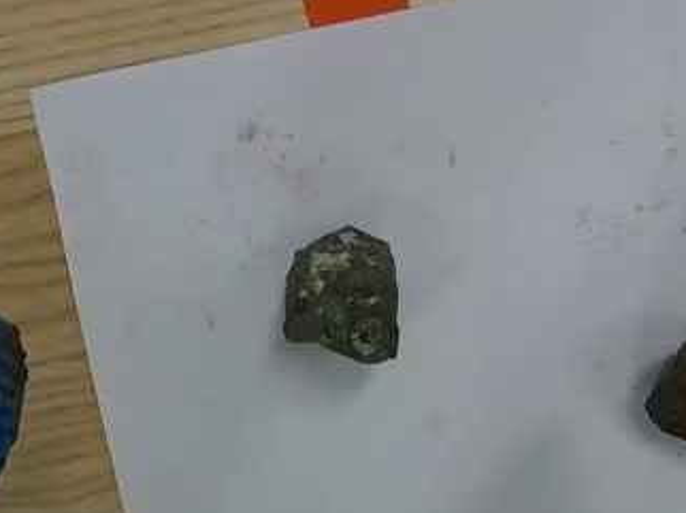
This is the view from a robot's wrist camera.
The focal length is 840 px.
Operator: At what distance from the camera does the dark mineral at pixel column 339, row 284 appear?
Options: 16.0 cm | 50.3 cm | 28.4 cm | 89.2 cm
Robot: 16.0 cm
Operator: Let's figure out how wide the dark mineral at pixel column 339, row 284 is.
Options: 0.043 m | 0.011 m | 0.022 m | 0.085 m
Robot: 0.022 m
